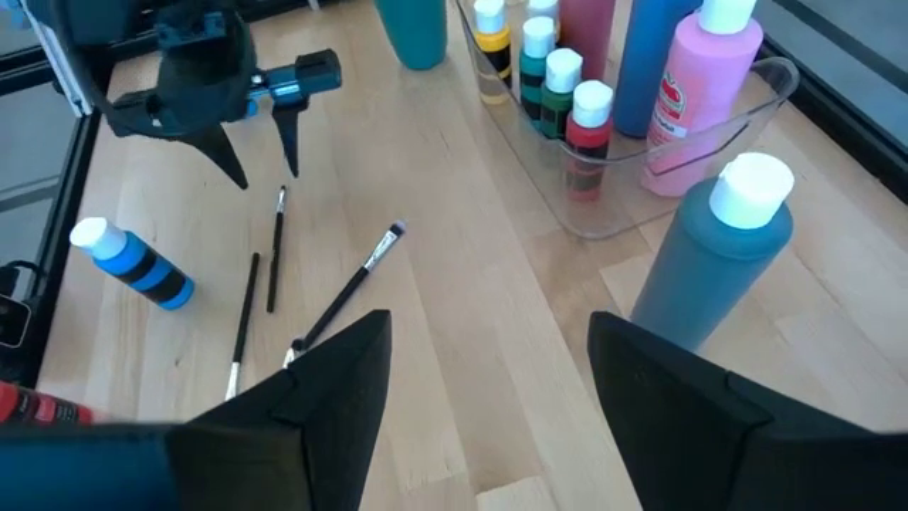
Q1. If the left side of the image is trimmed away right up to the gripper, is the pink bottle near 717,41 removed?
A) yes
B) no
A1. B

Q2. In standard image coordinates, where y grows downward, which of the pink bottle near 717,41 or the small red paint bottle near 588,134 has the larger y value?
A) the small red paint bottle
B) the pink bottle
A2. A

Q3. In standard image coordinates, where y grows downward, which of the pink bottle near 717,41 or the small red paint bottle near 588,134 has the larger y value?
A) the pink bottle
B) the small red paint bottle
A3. B

